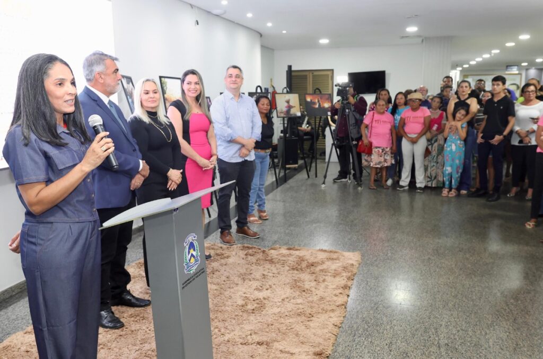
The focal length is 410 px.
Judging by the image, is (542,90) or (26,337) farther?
(542,90)

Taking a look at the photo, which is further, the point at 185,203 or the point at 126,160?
the point at 126,160

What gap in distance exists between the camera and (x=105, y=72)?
2254 mm

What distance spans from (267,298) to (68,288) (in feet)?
5.24

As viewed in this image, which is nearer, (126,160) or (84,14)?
(126,160)

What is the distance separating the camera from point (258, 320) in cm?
251

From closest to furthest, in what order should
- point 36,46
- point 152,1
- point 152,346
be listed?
point 152,346
point 36,46
point 152,1

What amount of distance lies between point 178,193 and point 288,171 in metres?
5.47

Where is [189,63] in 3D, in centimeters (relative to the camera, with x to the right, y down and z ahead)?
(-117, -167, 588)

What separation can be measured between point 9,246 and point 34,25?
2.16 metres

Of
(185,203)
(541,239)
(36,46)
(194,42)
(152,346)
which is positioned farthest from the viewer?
(194,42)

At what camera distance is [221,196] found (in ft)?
12.6

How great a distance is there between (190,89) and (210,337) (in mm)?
2024

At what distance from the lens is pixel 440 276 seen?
316 cm

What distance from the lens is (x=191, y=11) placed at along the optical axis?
233 inches

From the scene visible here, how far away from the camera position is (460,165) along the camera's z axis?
5852 millimetres

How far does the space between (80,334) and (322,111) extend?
615cm

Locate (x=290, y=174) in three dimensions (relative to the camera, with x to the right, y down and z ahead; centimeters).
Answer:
(37, -9, 787)

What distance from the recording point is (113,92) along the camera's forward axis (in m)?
2.38

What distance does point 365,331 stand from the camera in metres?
2.40

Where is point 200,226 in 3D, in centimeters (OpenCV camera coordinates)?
(-28, 19, 162)

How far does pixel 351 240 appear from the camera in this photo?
4051mm

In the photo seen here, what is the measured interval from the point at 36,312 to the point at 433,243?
343 cm
